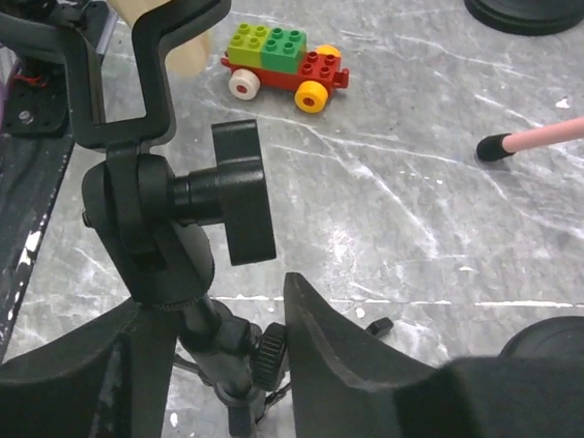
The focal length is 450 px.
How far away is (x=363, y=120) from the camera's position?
0.41m

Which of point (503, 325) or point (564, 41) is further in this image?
point (564, 41)

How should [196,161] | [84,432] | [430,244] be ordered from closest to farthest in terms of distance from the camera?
[84,432], [430,244], [196,161]

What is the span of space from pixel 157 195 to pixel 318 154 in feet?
1.00

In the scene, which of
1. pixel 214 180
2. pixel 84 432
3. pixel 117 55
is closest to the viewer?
pixel 84 432

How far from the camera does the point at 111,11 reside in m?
0.50

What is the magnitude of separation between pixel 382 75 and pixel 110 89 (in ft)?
0.88

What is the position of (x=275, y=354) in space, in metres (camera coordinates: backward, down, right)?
(-0.155, 0.047, -0.006)

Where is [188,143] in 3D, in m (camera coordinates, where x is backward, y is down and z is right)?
(-0.401, -0.068, -0.094)

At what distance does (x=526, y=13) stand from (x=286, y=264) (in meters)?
0.34

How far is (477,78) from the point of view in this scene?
1.395 ft

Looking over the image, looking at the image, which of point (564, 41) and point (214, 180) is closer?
point (214, 180)

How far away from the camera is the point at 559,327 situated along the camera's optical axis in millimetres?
294

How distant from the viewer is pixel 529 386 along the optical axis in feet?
0.11

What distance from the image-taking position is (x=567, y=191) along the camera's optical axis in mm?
361

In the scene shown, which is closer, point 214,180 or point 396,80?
point 214,180

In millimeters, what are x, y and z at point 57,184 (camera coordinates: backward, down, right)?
(-381, -31, -209)

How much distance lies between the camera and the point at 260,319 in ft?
1.03

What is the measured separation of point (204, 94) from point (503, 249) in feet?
0.95

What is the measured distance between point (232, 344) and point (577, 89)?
40.3 cm

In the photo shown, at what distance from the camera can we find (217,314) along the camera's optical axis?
15.2cm

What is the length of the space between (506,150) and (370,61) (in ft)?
0.53

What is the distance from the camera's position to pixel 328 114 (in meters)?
0.41
